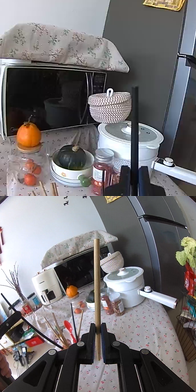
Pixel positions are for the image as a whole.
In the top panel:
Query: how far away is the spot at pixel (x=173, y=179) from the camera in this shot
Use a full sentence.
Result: From the look of it, the spot at pixel (x=173, y=179) is 90.4 centimetres from the camera.
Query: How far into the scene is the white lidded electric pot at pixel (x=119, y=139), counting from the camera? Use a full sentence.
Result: Looking through the camera, the white lidded electric pot at pixel (x=119, y=139) is about 52.1 centimetres away.
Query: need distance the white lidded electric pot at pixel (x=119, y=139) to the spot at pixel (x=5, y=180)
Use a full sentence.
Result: Measured in 3D, the distance from the white lidded electric pot at pixel (x=119, y=139) to the spot at pixel (x=5, y=180) is 49.3 centimetres.
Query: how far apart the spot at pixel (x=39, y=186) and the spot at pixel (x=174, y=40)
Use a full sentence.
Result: The spot at pixel (x=174, y=40) lies at a distance from the spot at pixel (x=39, y=186) of about 79.6 centimetres.
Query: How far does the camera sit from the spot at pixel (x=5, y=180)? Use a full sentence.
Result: The range from the camera to the spot at pixel (x=5, y=180) is 58.5 centimetres.
